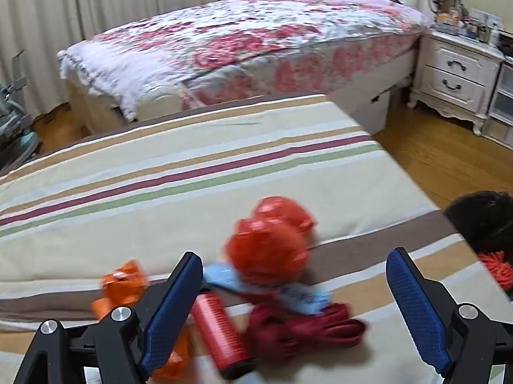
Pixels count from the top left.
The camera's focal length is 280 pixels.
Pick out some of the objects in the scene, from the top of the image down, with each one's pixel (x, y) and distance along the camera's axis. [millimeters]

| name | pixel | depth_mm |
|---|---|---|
| white nightstand | [456, 76] | 1425 |
| orange plastic object | [286, 210] | 197 |
| orange plastic object | [263, 251] | 154 |
| orange plastic object | [125, 285] | 131 |
| orange plastic wrapper | [124, 286] | 131 |
| orange plastic object | [100, 307] | 140 |
| red string bundle | [274, 334] | 134 |
| orange plastic object | [177, 363] | 119 |

